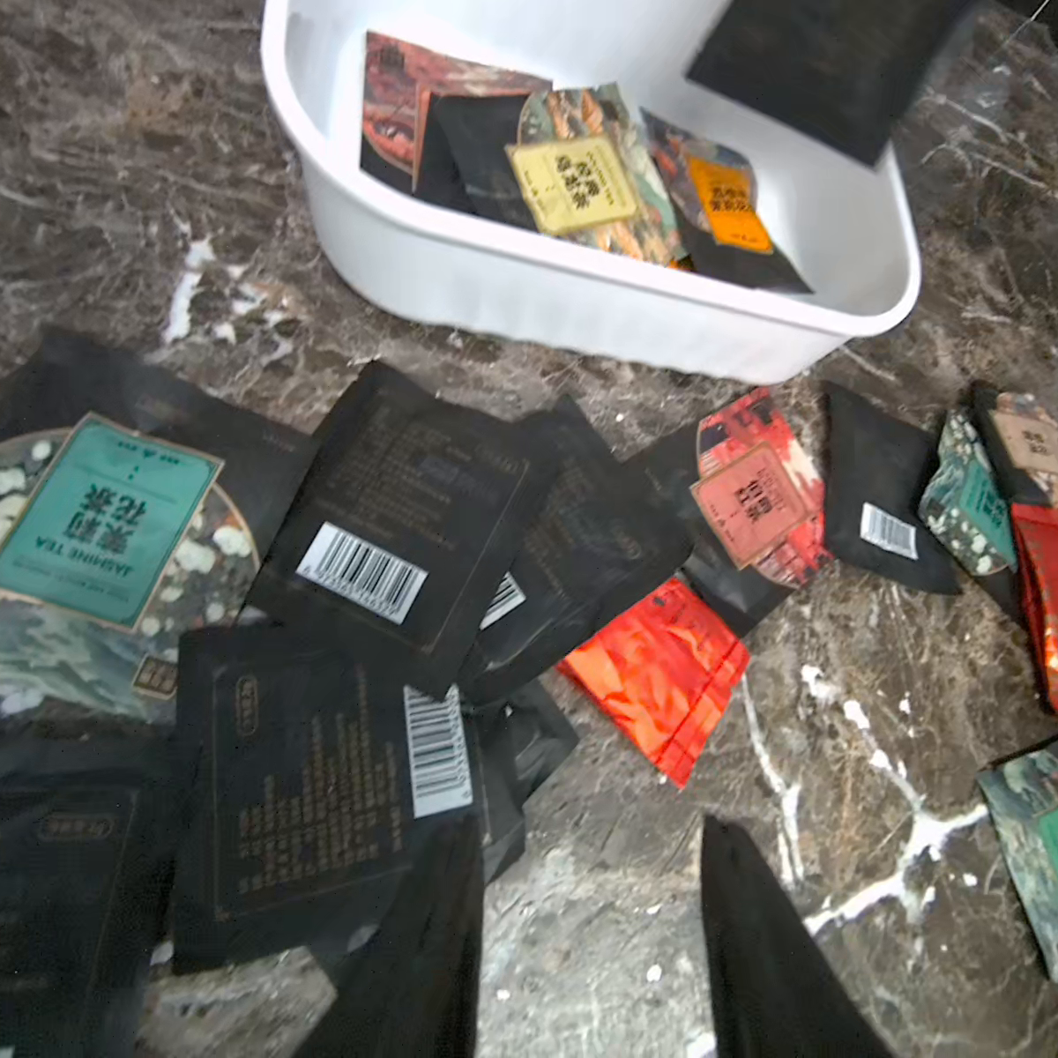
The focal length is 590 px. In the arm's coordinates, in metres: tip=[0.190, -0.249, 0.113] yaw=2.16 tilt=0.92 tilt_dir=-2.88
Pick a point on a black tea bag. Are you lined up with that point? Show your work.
Black tea bag: at (419, 501)
Going straight down, the gripper lands at: (486, 813)
Offset right in the image ≈ -0.028 m
Offset up in the image ≈ 0.085 m
Image right, in the arm's axes = (cos(yaw), sin(yaw)) = (cos(2.16), sin(2.16)) = (-0.556, 0.831)
Image up, in the arm's axes = (-sin(yaw), cos(yaw)) = (-0.831, -0.556)
Move = offset right * image right + offset up * image up = -0.028 * (-0.556, 0.831) + 0.085 * (-0.831, -0.556) = (-0.055, -0.071) m
New position = tip + move = (0.190, -0.249) + (-0.055, -0.071) = (0.135, -0.320) m
Distance to move = sqrt((-0.055)^2 + (-0.071)^2) = 0.090 m
Lined up (within 0.02 m)? 0.090 >= 0.02, so no
